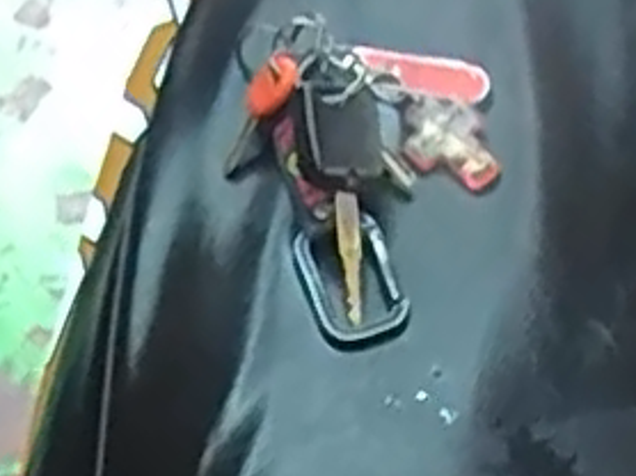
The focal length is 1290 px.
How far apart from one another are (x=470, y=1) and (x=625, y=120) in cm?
9.3

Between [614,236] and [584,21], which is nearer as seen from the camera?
[614,236]

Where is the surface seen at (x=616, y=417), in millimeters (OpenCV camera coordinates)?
(101, 61, 435)

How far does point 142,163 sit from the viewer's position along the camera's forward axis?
53.4 cm

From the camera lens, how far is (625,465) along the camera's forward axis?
41.9 cm

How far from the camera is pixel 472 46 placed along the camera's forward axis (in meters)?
0.547

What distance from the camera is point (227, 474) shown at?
42.9cm

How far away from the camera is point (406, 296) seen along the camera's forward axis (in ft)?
1.520

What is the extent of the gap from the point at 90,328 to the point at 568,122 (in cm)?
20.4

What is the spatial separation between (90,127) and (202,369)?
1.470 m

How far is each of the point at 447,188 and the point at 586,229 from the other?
54 millimetres

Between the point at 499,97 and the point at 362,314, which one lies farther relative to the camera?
the point at 499,97

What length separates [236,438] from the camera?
17.05 inches

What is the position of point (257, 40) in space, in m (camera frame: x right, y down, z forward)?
(-0.024, -0.079, 0.525)

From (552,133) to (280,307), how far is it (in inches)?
5.01

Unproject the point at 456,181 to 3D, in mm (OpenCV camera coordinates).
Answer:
(52, -21, 491)

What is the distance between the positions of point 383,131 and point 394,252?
0.171 feet

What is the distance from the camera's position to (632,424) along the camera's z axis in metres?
0.433

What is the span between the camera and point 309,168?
475mm

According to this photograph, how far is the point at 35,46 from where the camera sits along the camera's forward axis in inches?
78.35
